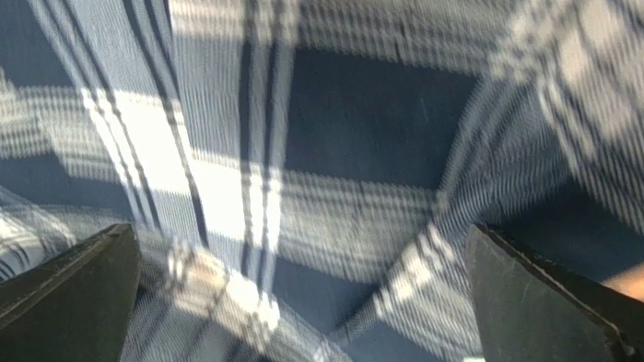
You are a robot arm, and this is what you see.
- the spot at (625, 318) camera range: 8.6 centimetres
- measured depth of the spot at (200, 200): 18.1 centimetres
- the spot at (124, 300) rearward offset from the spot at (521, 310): 2.7 centimetres
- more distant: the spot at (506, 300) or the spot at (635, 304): the spot at (506, 300)
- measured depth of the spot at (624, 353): 7.5 centimetres
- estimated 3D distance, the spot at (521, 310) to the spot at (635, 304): 2.1 centimetres
